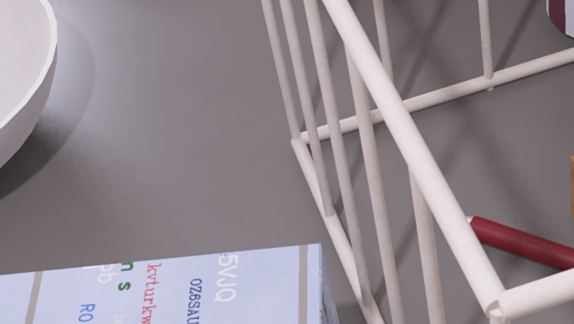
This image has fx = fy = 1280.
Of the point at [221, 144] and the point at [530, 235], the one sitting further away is the point at [221, 144].
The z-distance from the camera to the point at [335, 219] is 0.55 metres.
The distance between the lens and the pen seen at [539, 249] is 0.52 metres.
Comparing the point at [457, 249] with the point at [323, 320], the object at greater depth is the point at [323, 320].
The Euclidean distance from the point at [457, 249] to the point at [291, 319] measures 0.15 metres.
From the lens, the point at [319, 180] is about 0.54 metres away.
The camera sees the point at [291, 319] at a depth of 0.43 metres.
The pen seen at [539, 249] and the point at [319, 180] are 0.09 metres apart.
